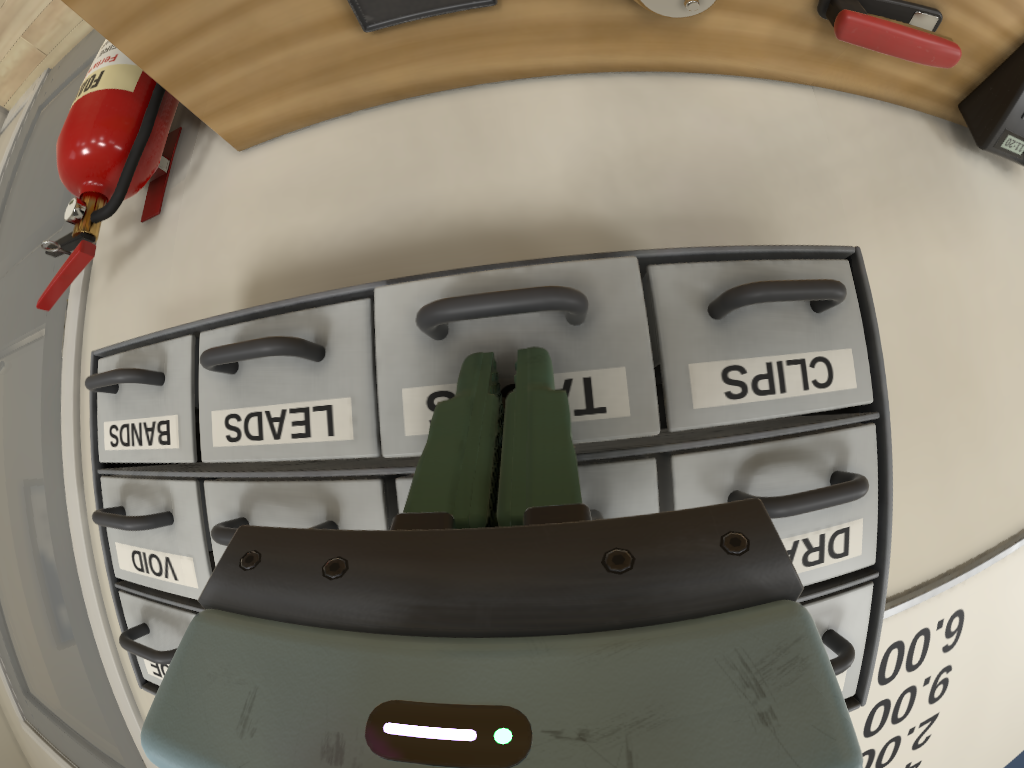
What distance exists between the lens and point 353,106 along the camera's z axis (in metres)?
0.37

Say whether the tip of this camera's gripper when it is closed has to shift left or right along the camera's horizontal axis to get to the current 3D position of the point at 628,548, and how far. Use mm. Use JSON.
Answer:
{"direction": "right", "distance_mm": 17}

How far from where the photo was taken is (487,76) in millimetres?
352

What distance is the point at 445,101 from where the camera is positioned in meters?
0.37

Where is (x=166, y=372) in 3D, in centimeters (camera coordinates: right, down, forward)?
(-19.2, -0.6, 19.4)

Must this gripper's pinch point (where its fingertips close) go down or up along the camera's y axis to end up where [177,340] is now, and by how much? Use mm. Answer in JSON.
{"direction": "up", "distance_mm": 25}

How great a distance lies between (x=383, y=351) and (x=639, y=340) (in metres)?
0.10

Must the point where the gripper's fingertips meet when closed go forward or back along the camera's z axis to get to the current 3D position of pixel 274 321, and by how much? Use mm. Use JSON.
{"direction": "forward", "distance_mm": 34}

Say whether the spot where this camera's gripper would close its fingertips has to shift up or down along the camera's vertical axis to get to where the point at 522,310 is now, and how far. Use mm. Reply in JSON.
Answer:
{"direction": "up", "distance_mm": 23}

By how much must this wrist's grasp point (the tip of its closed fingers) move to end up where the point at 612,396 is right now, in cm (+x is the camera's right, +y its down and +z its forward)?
(3.7, 0.4, 0.4)

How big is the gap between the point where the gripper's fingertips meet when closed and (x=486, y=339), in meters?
0.02

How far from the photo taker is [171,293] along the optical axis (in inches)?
15.24

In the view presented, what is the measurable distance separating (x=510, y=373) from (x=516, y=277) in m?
0.04

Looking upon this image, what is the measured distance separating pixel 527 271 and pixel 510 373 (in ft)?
0.13

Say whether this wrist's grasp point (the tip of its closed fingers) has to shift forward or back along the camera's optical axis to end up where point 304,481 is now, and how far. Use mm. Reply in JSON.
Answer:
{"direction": "forward", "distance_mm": 26}

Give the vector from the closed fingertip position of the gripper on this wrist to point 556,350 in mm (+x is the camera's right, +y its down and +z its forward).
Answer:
(17, -13, 8)

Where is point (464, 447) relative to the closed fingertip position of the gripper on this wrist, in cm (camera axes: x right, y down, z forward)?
(-1.1, 1.4, -5.1)

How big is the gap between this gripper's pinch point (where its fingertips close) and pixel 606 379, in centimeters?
3.5

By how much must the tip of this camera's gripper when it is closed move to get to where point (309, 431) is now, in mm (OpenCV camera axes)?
(-89, 20, 27)

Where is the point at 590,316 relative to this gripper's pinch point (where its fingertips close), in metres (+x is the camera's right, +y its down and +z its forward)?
(0.029, -0.026, 0.007)
